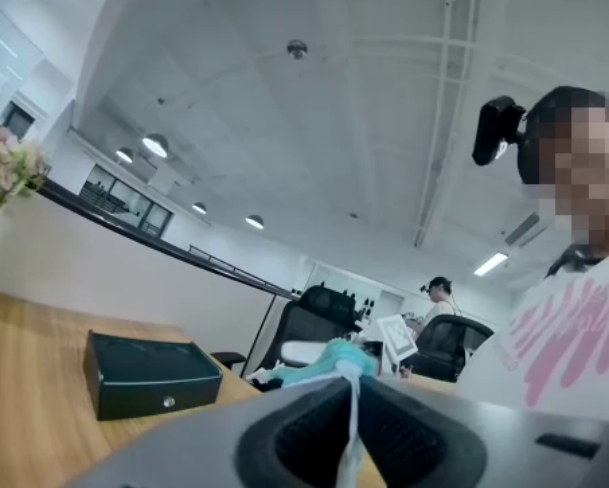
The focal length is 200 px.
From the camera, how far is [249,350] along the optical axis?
1.100m

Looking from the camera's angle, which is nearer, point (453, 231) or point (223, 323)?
point (223, 323)

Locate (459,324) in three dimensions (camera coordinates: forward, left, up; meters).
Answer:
(0.549, -0.546, -0.280)

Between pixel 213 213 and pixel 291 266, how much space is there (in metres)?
3.265

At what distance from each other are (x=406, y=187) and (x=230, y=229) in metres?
5.186

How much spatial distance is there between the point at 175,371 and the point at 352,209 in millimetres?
4867

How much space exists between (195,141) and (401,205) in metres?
5.030

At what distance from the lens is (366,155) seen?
321.8cm

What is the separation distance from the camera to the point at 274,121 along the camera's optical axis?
344.4 cm

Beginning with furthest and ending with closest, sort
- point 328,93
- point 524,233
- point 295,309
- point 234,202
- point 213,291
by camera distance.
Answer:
1. point 234,202
2. point 328,93
3. point 524,233
4. point 295,309
5. point 213,291

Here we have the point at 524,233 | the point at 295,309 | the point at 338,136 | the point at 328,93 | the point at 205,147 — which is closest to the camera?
the point at 295,309

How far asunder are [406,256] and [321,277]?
7.702 feet

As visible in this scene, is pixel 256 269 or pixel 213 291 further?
pixel 256 269

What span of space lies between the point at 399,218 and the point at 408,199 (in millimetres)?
745

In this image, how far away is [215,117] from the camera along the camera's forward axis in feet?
12.387

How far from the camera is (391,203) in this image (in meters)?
3.954

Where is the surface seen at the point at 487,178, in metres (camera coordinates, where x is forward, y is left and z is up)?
(2.151, -2.511, 1.072)

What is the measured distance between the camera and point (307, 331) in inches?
44.64

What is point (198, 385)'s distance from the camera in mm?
320

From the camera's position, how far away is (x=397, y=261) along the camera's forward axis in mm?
4814

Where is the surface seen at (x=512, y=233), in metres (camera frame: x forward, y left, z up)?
(1.938, -2.854, 0.283)

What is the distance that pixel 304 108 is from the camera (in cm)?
295.7

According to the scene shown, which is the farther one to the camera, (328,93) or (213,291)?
(328,93)
